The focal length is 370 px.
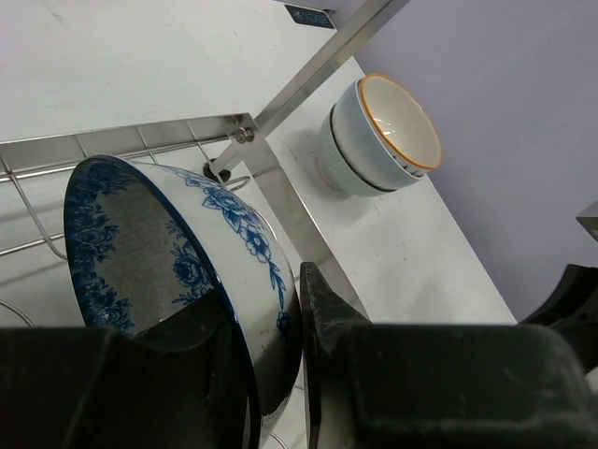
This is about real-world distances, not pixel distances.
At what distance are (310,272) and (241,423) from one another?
62 mm

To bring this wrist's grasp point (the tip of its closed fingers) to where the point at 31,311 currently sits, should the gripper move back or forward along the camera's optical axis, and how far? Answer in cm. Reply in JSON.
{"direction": "forward", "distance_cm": 5.0}

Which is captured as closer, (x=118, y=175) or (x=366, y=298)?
(x=118, y=175)

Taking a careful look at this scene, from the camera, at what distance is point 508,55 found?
0.514 meters

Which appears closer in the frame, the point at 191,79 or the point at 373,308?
the point at 191,79

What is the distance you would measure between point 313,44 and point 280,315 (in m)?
0.523

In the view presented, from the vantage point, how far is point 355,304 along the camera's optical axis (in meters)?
0.266

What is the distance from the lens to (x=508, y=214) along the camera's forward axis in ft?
1.903

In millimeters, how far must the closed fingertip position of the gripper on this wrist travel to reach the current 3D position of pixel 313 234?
122

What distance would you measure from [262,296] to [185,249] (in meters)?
0.081

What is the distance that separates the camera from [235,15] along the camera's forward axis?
43.7 cm

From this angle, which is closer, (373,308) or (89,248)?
(89,248)

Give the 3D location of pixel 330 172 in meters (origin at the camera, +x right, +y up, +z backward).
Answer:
(0.040, 0.057, -0.379)

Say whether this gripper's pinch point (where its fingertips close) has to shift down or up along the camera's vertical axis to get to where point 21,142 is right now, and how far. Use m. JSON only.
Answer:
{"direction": "up", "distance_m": 0.056}

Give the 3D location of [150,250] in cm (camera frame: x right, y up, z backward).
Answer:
(-6.3, -1.0, -16.4)

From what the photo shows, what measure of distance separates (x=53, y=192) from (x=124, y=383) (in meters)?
0.244

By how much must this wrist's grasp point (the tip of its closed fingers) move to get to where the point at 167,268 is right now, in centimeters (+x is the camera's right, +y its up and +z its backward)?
(-5.1, -0.2, -1.8)

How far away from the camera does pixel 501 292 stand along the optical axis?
2.053ft

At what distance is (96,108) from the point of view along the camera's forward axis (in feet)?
0.897

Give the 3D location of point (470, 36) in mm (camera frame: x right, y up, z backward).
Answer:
(263, 281, -534)

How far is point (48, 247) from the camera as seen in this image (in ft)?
0.713

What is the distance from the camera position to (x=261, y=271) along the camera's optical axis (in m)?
0.099

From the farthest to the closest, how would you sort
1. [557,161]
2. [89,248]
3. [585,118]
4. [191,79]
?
[557,161], [585,118], [191,79], [89,248]

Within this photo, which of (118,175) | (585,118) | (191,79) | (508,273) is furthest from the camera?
(508,273)

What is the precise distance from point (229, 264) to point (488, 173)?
0.595 meters

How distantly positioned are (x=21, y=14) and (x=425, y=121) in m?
0.366

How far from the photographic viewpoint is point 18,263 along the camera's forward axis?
0.204 meters
